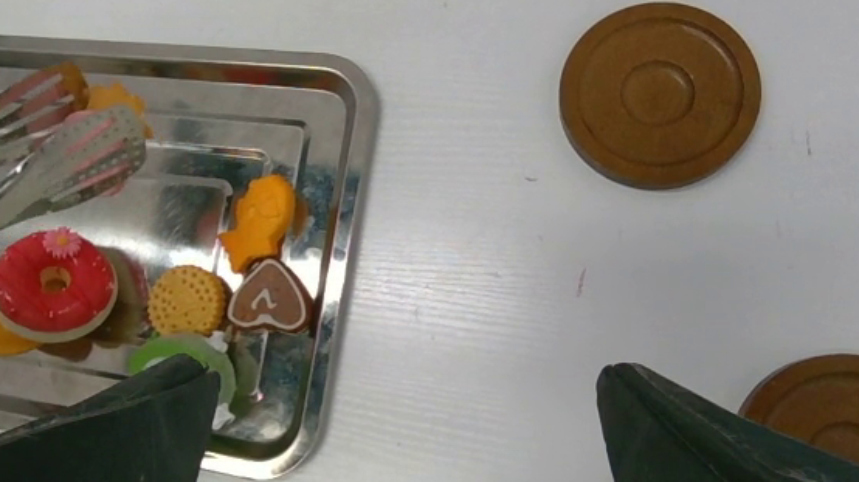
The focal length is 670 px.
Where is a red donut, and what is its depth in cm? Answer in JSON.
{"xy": [51, 279], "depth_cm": 40.3}
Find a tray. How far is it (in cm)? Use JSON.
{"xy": [258, 113], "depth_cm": 42.4}
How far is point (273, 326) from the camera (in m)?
0.392
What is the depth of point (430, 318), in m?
0.387
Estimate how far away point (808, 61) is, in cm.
37.3
